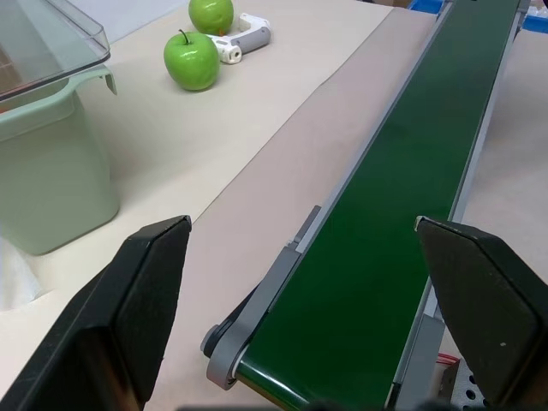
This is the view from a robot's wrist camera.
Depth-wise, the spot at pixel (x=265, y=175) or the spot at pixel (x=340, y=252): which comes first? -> The spot at pixel (x=340, y=252).
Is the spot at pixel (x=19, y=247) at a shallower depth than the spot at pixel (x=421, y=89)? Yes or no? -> Yes.
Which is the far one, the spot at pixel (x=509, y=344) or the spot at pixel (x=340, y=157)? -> The spot at pixel (x=340, y=157).
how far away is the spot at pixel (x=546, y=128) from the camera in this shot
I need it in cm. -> ~39.5 centimetres.
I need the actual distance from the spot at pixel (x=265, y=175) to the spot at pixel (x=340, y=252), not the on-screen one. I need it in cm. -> ~16.1 centimetres.
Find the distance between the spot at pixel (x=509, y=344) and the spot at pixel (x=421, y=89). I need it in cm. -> ~33.2 centimetres.
